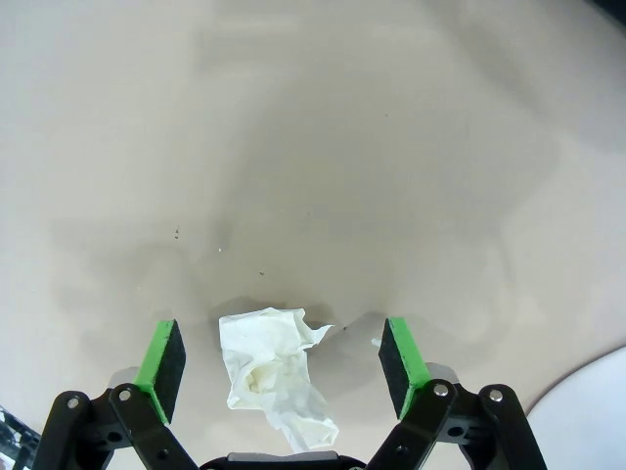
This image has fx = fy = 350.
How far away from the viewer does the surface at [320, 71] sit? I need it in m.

I'd say 0.101 m.

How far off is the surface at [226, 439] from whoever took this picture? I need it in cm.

Somewhere near 21.5 cm.

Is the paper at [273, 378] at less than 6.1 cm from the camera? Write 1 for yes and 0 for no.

0

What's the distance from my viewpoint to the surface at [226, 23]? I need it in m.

The camera is 0.093 m from the surface at [226, 23].

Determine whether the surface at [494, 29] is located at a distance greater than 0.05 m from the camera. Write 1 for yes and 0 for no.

1

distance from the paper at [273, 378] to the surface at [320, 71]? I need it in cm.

Close to 11.5 cm.

